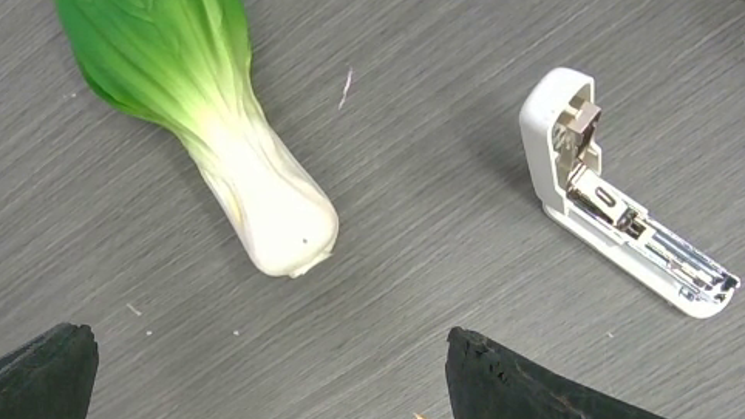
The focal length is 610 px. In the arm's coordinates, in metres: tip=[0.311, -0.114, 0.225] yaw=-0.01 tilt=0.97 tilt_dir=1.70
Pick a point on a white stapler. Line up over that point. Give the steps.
White stapler: pixel (557, 119)
Going straight down, the gripper lands at: (343, 325)
Offset right in the image ≈ 0.094 m
Offset up in the image ≈ 0.082 m
Image right, in the arm's axes = (cos(yaw), sin(yaw)) = (cos(-0.01), sin(-0.01)) = (1.000, -0.010)
Image up, in the arm's axes = (-sin(yaw), cos(yaw)) = (0.010, 1.000)
Move = offset right * image right + offset up * image up = 0.094 * (1.000, -0.010) + 0.082 * (0.010, 1.000) = (0.095, 0.081) m
New position = tip + move = (0.311, -0.114) + (0.095, 0.081) = (0.406, -0.033) m
Distance to move = sqrt(0.095^2 + 0.081^2) = 0.125 m
Already lined up (within 0.02 m)? 0.125 >= 0.02, so no
